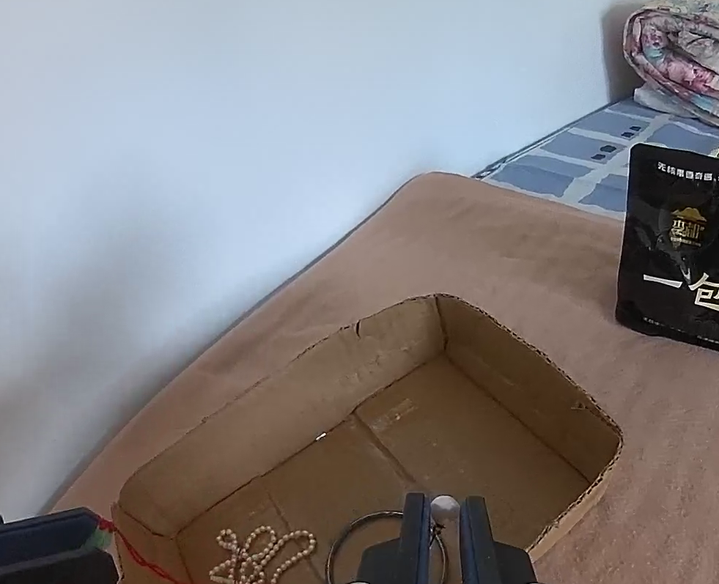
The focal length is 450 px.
The distance between the lens and the point at (448, 219) is 49.1 cm.
As for the small white bead at (444, 508) and the point at (234, 494), the farther away is the point at (234, 494).
Relative to the camera, the point at (634, 319) sits at a depth of 31.0 cm.
From the lens, the point at (480, 168) is about 64.8 cm away.
Of the point at (565, 35) and the point at (678, 417), the one sitting further away is the point at (565, 35).
Between the point at (448, 219) and the small white bead at (444, 508), the distance is 39.6 cm.
